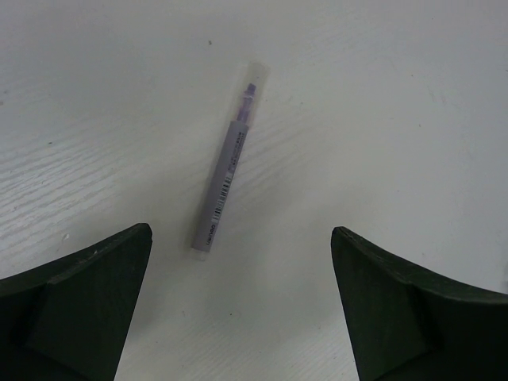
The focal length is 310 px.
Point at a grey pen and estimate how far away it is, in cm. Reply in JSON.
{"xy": [223, 176], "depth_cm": 17.4}
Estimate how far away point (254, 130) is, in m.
0.182
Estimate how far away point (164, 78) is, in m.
0.163
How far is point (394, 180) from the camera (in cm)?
22.3
